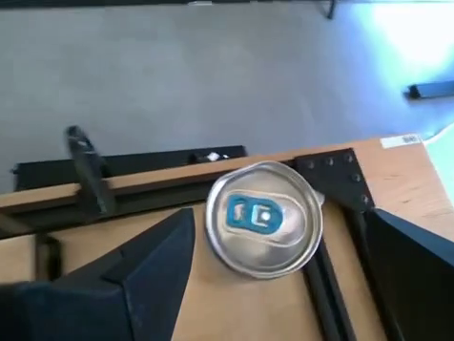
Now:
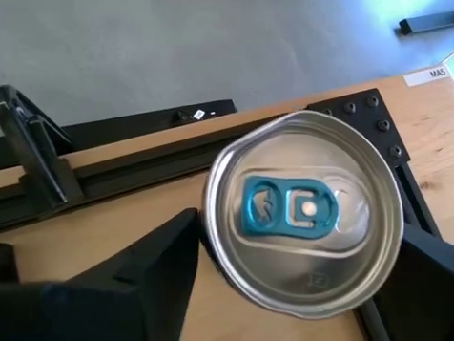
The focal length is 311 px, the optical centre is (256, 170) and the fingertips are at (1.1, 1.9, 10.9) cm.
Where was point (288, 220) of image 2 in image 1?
[253, 221]
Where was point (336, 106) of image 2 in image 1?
[317, 159]
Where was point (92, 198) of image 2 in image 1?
[123, 212]
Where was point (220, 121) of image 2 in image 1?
[228, 163]
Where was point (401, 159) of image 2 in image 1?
[367, 205]
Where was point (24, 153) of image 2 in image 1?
[82, 173]
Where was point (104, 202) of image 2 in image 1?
[131, 216]
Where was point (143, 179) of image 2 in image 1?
[163, 201]
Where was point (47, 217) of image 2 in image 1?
[89, 223]
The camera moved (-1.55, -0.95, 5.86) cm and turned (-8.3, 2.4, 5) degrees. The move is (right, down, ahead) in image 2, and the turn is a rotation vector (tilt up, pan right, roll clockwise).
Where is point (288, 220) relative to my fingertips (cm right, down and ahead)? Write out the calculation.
Same point in image 1: (253, 221)
Lens distortion: small
Corrected for the turn = (253, 221) rotated by (8.3, -2.4, -5) degrees = (243, 176)
Disparity in x = 243 - 288 = -45 px
Pixels from centre = 243 - 256 = -13 px
Depth = (focal length * move right - pixels from centre * move ahead) / disparity = (311 * (-1.55) - (-13) * 5.86) / (-45) = (-482.05 - (-76.18)) / (-45) = -405.87 / (-45) = 9.0 cm
Right of the camera = (x - centre x) * depth / focal length = (288 - 256) * 9.0 / 311 = 0.9 cm
Down from the camera = (y - centre y) * depth / focal length = (220 - 170) * 9.0 / 311 = 1.4 cm
Offset = (right, down, depth) - fingertips = (0.9, 1.4, 9.0) - (1.1, 1.9, 10.9) = (-0.2, -0.5, -1.9) cm
Is that point where the fingertips would close? maybe
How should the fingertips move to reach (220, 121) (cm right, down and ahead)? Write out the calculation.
Same point in image 1: (228, 163)
Lens distortion: small
Corrected for the turn = (228, 163) rotated by (8.3, -2.4, -5) degrees = (212, 120)
Disparity in x = 212 - 220 = -8 px, too small to triangulate
Depth by eye: about 22.0 cm
Right of the camera = (x - centre x) * depth / focal length = (220 - 256) * 22.0 / 311 = -2.5 cm
Down from the camera = (y - centre y) * depth / focal length = (121 - 170) * 22.0 / 311 = -3.5 cm
Offset = (right, down, depth) - fingertips = (-2.5, -3.5, 22.0) - (1.1, 1.9, 10.9) = (-3.6, -5.4, 11.1) cm
Is that point where the fingertips would close? no
